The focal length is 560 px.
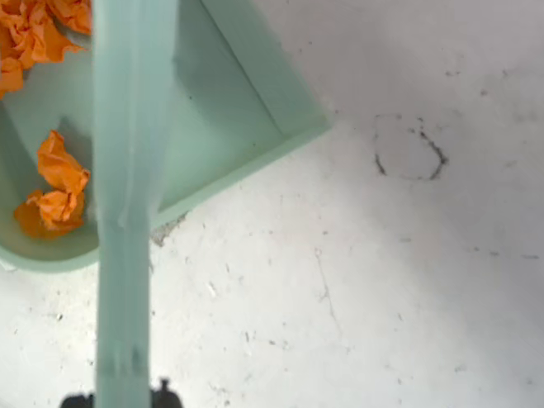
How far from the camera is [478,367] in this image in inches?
8.15

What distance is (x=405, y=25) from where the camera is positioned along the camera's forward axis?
20.2 cm

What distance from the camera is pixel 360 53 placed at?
203 millimetres

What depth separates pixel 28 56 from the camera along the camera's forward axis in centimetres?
20.0

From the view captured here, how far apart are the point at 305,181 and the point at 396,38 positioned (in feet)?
0.179

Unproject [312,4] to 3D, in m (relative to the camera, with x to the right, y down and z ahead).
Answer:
(0.014, -0.067, 0.203)

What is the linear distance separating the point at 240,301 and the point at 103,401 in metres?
0.132

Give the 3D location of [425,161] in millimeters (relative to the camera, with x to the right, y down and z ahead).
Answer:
(47, -15, 204)

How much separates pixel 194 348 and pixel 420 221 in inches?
3.43

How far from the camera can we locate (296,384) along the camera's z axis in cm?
21.1

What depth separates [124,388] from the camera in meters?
0.079

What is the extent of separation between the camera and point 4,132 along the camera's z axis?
8.25 inches

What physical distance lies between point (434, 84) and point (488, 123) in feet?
0.063

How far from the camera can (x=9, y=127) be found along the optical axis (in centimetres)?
21.0

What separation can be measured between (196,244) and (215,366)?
0.040m

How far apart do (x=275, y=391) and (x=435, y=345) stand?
0.053 metres

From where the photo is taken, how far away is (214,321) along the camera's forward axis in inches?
8.31

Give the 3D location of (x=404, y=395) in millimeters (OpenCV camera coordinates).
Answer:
(38, 55, 209)
